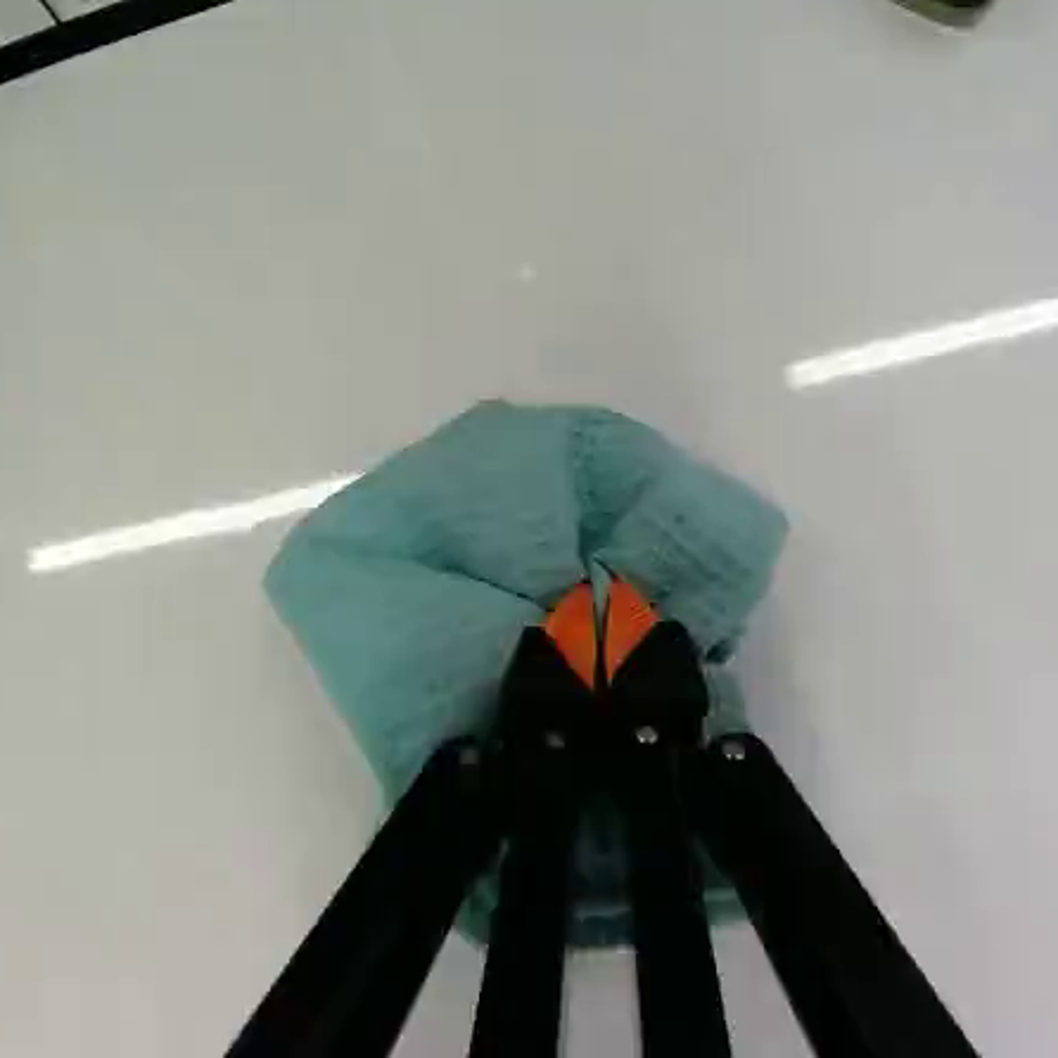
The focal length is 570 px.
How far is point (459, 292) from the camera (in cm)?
25.3
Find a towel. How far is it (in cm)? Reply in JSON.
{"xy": [418, 598], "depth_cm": 17.3}
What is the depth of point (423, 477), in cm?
18.8
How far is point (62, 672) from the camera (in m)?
0.225
